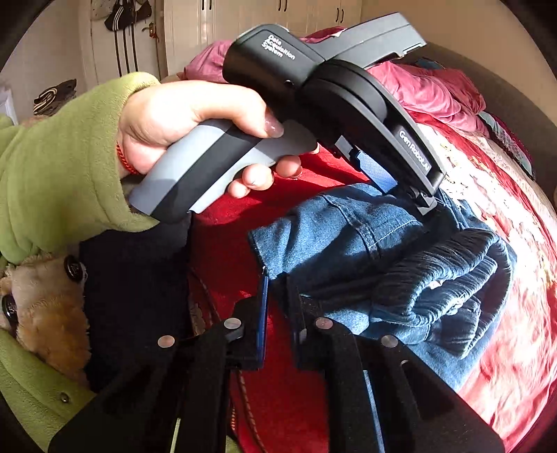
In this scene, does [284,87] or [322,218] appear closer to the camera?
[284,87]

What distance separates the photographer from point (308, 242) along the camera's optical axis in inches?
5.00

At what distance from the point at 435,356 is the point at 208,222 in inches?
9.34

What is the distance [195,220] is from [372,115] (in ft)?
0.694

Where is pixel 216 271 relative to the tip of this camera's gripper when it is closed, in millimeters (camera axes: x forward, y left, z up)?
(55, 55, -2)

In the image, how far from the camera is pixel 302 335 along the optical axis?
0.075 metres

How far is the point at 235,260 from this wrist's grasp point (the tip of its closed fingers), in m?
0.059

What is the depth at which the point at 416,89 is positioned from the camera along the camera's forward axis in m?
0.477

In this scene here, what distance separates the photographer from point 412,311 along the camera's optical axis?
0.093 meters

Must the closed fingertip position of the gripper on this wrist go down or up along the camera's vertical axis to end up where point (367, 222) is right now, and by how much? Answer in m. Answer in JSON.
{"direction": "up", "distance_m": 0.041}

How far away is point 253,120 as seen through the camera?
9.2 centimetres

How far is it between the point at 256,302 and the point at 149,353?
0.171ft

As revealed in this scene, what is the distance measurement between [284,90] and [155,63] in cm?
282.2

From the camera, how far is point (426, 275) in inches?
3.62

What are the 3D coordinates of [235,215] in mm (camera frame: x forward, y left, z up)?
(202, 39, 14)

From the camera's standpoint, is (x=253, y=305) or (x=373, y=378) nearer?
(x=373, y=378)

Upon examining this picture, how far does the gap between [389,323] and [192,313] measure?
182mm

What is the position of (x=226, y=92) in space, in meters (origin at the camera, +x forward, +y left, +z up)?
(0.083, 0.023, 0.064)

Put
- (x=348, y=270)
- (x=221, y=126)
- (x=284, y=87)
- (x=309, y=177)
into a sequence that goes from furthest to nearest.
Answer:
(x=309, y=177) → (x=348, y=270) → (x=221, y=126) → (x=284, y=87)

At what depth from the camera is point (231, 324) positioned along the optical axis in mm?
77

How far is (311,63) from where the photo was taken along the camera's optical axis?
7.2 cm

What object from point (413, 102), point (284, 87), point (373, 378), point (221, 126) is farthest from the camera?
point (413, 102)

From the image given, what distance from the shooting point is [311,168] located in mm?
229

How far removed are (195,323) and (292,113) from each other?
20.1 centimetres

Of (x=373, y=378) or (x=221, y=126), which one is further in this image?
(x=221, y=126)

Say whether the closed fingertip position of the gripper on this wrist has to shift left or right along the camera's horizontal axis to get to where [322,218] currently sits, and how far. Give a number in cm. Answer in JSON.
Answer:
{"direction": "right", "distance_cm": 2.9}

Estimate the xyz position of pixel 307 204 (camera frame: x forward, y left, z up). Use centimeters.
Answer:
(14.3, -2.1, 1.7)
